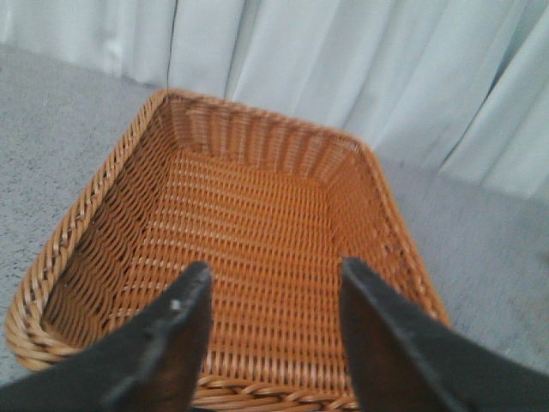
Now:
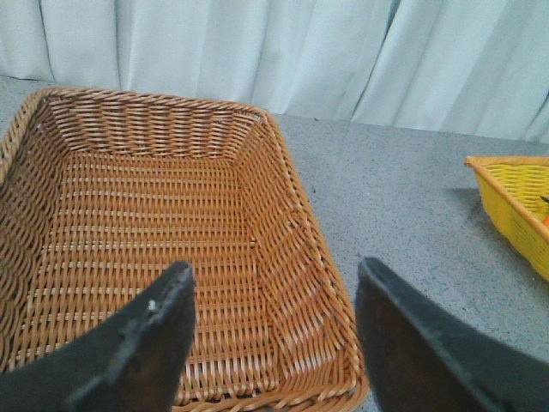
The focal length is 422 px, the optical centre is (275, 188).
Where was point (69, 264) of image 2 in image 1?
[170, 242]
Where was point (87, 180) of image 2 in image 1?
[191, 175]
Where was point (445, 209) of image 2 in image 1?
[538, 274]
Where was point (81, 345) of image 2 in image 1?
on the gripper
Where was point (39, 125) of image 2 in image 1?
[159, 118]
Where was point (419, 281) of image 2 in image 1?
[509, 339]
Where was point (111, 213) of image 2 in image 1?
[209, 206]
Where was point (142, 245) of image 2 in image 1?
[235, 241]
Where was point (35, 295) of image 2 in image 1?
[138, 263]
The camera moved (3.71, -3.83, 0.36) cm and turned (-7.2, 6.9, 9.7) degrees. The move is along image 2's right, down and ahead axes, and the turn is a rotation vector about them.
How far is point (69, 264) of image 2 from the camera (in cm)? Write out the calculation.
In image 1: (170, 242)
Lens distortion: small
With the camera's turn undone = (170, 242) rotated by (7.2, -6.9, -9.7) degrees = (122, 212)
Disparity in x = 122 - 69 = 53 px
Pixels from centre = 122 - 275 = -153 px
Depth = (focal length · move right - pixels from centre · move ahead) / disparity = (422 · 3.71 - (-153) · 0.36) / 53 = (1565.62 - (-55.08)) / 53 = 1620.7 / 53 = 30.6 cm
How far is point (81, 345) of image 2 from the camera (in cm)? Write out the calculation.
In image 1: it moves with the camera, so can't triangulate
Depth by eye ≈ 7.0 cm
